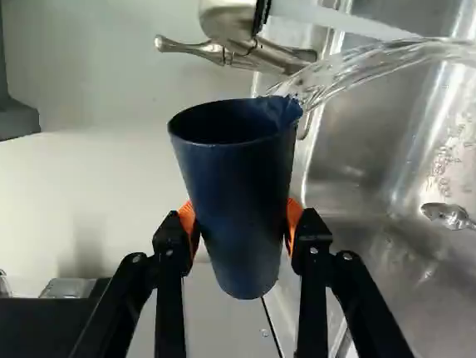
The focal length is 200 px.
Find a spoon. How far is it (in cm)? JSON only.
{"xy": [444, 215], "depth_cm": 30.7}
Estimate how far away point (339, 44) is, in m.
0.32
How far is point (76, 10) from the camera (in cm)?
35.6
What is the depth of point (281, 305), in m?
0.41
